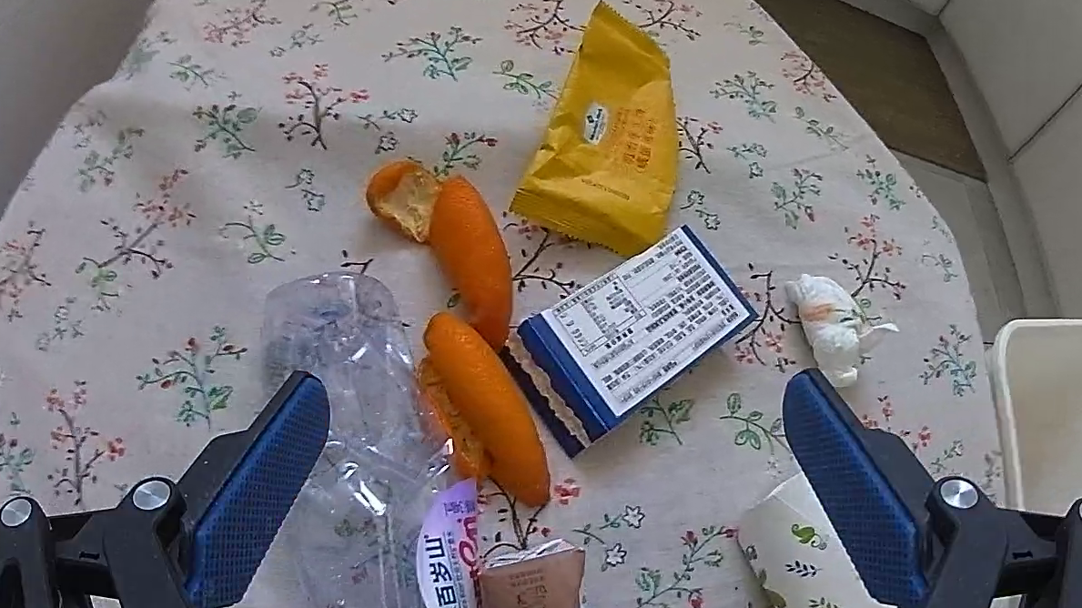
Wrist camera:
1. The yellow snack wrapper at (597,180) or the plastic bottle at (385,496), farther from camera?
The yellow snack wrapper.
2. the yellow snack wrapper at (597,180), width
~6.9 cm.
